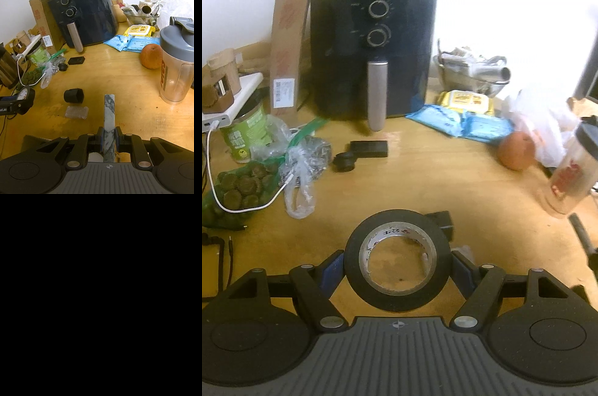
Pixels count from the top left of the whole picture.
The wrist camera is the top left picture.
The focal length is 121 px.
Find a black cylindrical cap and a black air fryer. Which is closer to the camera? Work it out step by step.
Black cylindrical cap: at (73, 95), depth ≈ 32.0 cm
Black air fryer: at (85, 16), depth ≈ 37.8 cm
Comparison: 32.0 < 37.8
Answer: black cylindrical cap
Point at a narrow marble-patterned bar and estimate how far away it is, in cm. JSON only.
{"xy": [109, 116], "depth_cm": 12.4}
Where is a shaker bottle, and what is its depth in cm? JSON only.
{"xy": [182, 61], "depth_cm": 16.0}
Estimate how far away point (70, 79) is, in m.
0.420
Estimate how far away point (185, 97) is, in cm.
27.8
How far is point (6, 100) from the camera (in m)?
0.219
